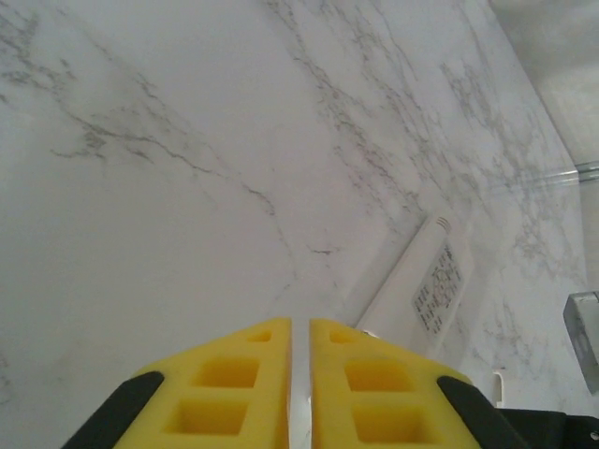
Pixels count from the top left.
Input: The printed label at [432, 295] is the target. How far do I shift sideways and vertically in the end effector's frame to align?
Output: right by 3.2in / down by 3.1in
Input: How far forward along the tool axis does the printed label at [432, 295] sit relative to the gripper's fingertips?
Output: approximately 4.3in
